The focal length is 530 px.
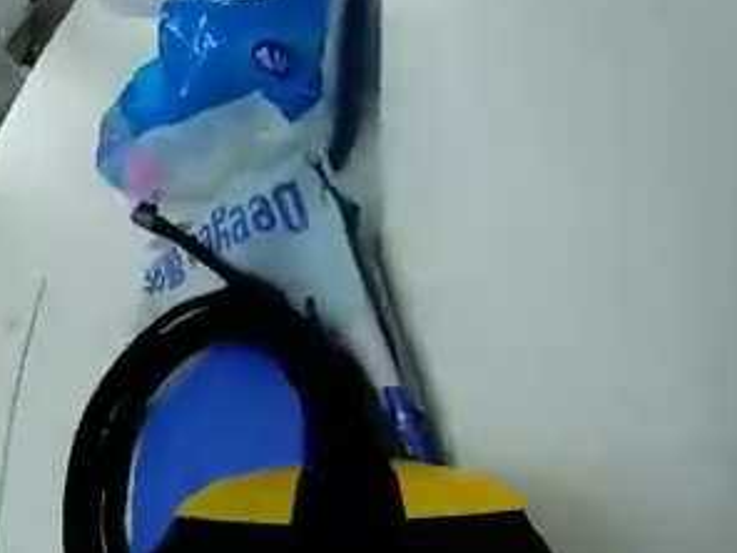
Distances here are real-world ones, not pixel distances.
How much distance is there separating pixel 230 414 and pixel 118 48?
513mm

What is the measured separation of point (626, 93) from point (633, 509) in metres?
0.12

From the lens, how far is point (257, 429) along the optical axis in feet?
0.49

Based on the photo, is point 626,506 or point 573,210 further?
point 573,210

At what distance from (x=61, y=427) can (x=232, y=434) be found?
6.89 inches

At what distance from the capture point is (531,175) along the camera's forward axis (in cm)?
15.5

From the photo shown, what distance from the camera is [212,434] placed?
160mm

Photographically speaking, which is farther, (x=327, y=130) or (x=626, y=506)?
(x=327, y=130)

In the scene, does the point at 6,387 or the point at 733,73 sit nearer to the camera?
the point at 733,73

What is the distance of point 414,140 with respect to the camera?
18.8cm

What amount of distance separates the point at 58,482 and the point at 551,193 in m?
0.28

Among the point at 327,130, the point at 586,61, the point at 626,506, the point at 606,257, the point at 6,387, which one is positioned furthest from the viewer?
the point at 6,387

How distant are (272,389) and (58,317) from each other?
239 millimetres

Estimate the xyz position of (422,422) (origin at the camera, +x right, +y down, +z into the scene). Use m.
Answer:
(0.014, 0.038, 0.135)

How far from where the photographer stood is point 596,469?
0.371ft

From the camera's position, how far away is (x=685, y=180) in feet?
0.41

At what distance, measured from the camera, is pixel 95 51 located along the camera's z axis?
0.58 metres

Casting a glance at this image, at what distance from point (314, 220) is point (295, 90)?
0.05 m

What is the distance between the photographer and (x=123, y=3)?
0.20 meters

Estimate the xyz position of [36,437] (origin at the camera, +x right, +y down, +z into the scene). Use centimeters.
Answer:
(-20.9, 10.8, 27.7)

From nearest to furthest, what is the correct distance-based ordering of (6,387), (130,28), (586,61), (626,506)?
(626,506) < (586,61) < (6,387) < (130,28)

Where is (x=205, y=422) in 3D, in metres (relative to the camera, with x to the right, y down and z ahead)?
(-0.053, 0.049, 0.164)

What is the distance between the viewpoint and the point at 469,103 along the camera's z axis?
7.08 inches
